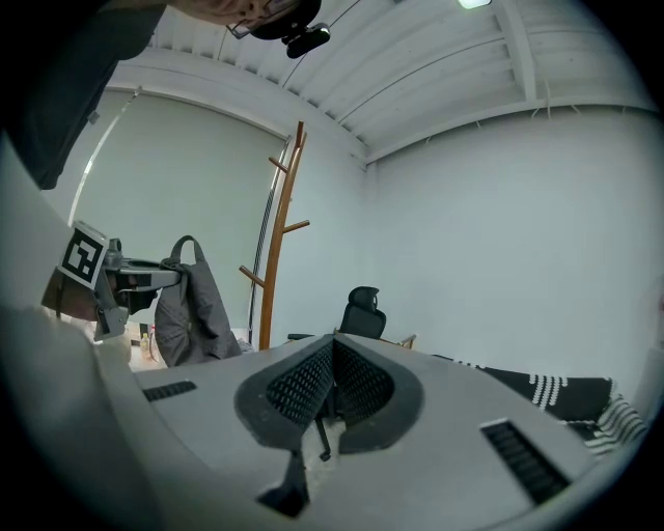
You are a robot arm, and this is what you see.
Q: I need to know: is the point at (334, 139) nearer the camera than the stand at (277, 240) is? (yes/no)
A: No
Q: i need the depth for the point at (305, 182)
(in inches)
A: About 55.4 inches from the camera.
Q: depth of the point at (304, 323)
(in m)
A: It's 1.384 metres away.
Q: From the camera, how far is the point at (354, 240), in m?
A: Depth: 1.822 metres.
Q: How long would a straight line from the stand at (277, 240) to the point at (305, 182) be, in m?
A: Best guess: 1.190 metres.
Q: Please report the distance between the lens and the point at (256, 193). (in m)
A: The depth is 1.342 metres.
